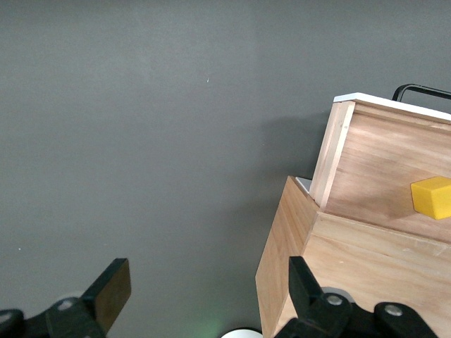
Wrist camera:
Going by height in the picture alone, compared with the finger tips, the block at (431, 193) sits higher.
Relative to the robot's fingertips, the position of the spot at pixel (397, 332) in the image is lower.
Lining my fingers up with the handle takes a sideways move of 29.7 centimeters to the right.
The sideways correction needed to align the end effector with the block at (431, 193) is 31.5 centimeters to the right.
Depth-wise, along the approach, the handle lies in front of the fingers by 23.9 centimeters.
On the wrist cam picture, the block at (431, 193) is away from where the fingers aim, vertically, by 0.9 centimeters up.
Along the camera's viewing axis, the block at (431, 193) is 40.4 centimeters out.
